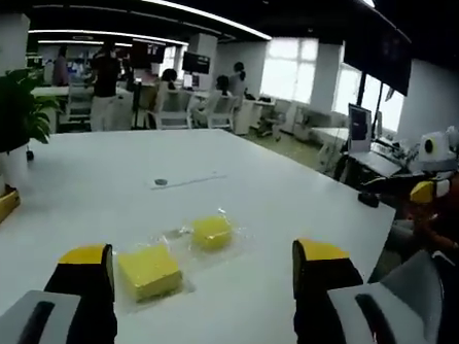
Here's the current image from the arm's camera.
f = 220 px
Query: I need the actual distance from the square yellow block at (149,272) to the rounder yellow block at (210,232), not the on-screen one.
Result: About 16.1 centimeters.
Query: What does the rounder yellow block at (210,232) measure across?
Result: About 8.0 centimeters.
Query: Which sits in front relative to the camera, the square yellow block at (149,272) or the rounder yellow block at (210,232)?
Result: The square yellow block.
